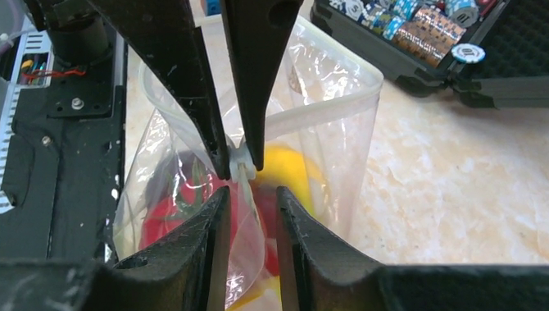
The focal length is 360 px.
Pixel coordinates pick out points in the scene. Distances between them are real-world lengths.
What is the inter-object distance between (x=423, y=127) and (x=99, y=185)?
40.1cm

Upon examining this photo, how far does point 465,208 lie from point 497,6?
1.105 feet

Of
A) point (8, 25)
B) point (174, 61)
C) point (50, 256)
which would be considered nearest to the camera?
point (174, 61)

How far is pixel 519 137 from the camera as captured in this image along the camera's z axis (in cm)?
49.1

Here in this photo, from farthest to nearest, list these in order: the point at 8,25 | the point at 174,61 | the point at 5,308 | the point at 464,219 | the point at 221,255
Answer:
the point at 8,25 → the point at 464,219 → the point at 221,255 → the point at 174,61 → the point at 5,308

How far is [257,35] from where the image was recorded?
0.09m

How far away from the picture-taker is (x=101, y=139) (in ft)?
1.28

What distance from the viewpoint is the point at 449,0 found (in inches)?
20.13

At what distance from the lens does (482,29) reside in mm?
506

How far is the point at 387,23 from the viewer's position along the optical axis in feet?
1.54

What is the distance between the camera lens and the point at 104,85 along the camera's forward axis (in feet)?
1.38

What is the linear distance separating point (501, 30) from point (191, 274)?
60.3 centimetres

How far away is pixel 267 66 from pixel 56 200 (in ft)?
1.11

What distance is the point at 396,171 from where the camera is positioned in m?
0.43

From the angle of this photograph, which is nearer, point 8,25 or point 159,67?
point 159,67

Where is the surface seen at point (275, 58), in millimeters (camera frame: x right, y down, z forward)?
(0, -27, 98)

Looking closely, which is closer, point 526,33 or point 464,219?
point 464,219

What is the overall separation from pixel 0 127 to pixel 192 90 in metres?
0.39

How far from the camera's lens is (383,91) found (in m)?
0.49

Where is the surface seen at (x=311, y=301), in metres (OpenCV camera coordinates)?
(0.007, 0.028, 0.068)

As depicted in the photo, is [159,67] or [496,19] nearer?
[159,67]

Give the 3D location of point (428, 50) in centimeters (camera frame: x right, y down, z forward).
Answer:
(19.9, -13.5, 45.7)

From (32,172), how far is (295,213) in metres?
0.35
